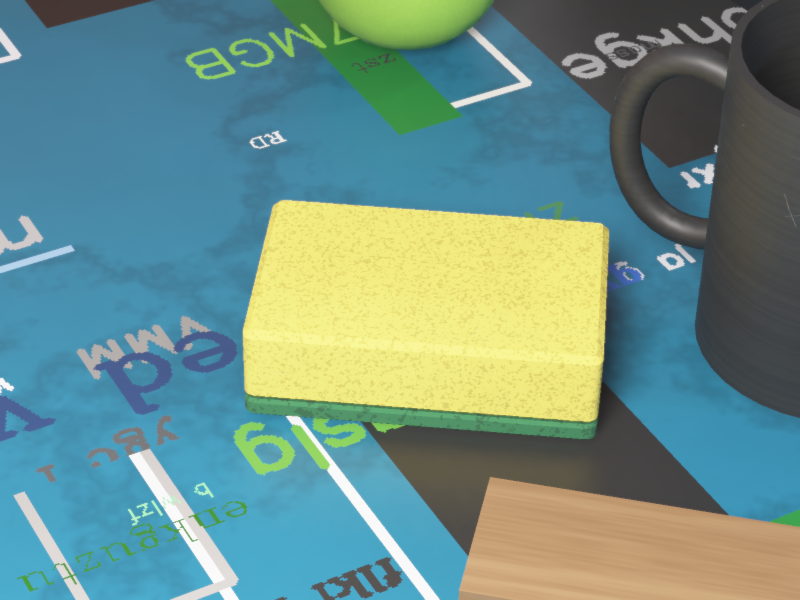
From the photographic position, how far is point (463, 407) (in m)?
0.664

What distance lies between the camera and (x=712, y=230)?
0.677m

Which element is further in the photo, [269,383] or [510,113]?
[510,113]

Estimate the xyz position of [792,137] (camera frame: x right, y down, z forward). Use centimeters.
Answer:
(10.8, -4.5, 62.3)

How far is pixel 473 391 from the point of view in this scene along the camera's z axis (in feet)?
2.165

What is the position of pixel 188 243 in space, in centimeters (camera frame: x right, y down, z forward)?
(-6.9, -1.9, 74.0)

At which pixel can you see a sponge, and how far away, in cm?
[428, 319], 66.1 cm

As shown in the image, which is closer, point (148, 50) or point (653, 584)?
point (653, 584)

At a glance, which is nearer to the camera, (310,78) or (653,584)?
(653,584)

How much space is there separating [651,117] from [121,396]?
23.2 centimetres

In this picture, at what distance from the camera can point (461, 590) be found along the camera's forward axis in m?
0.577

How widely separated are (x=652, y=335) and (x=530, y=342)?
67mm

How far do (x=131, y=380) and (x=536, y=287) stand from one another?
0.126 m

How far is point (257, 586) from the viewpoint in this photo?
61.9 cm

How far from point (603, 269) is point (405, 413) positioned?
75 mm

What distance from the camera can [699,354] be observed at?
70.0 cm

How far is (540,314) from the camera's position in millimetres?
664

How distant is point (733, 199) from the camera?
65.5cm
